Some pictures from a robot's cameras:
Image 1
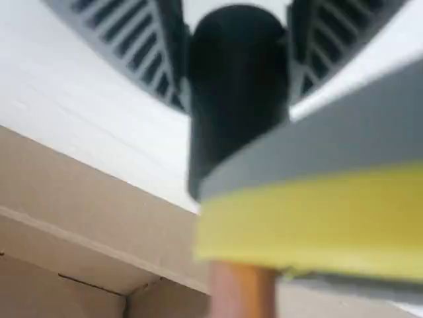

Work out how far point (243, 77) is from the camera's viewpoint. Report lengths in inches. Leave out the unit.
4.4
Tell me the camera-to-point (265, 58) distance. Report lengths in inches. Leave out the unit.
4.6
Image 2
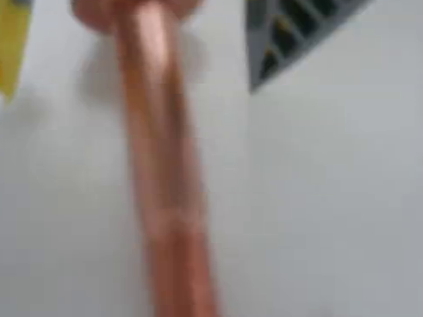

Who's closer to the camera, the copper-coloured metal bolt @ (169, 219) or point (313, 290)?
copper-coloured metal bolt @ (169, 219)
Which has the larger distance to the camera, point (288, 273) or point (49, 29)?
point (288, 273)
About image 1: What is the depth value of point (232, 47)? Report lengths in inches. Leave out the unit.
4.5
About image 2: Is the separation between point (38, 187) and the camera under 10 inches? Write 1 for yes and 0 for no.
1
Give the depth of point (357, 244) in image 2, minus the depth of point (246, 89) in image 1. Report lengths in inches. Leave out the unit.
1.3
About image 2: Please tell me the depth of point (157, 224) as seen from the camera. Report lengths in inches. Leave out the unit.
5.0
